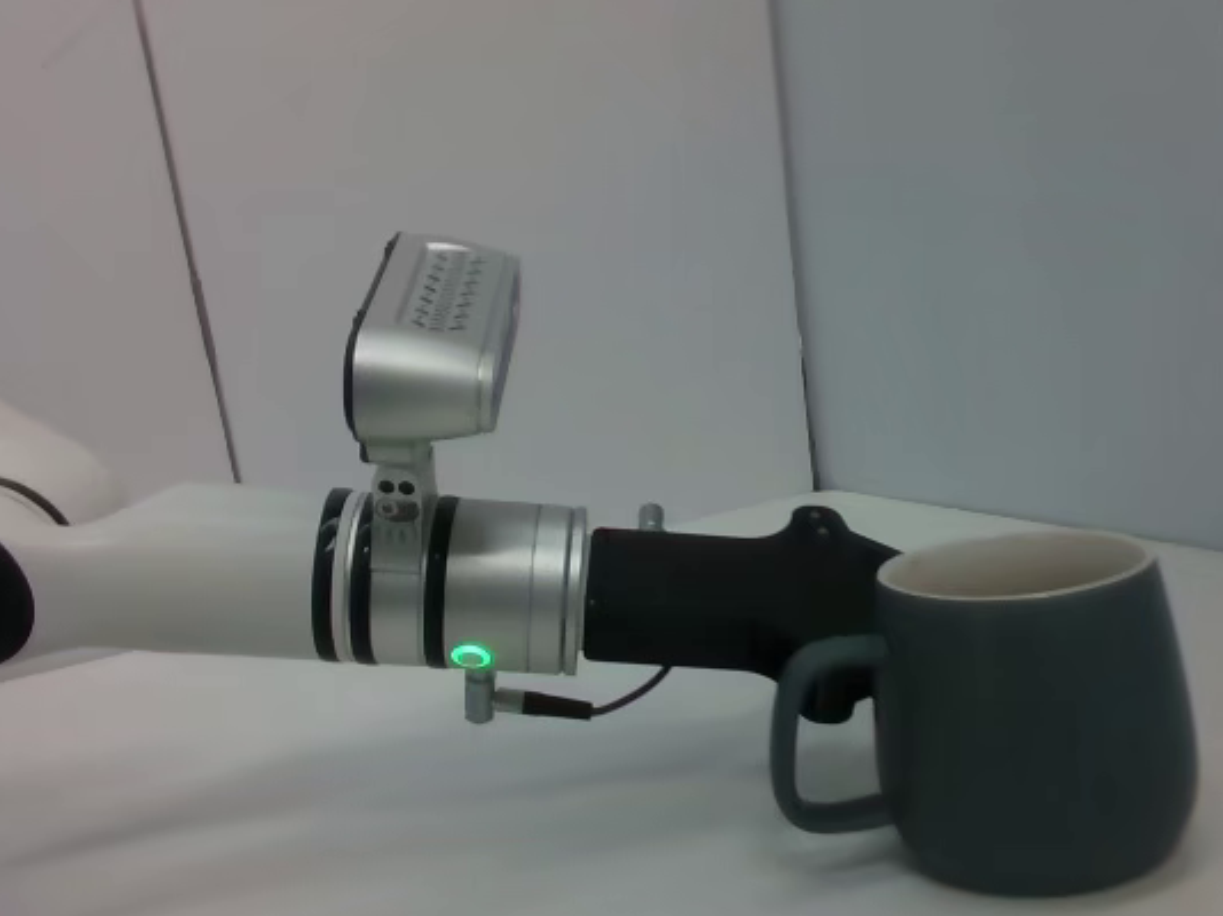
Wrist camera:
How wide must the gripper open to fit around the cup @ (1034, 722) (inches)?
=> 4.8 inches
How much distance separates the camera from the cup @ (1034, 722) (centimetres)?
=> 38.7 centimetres
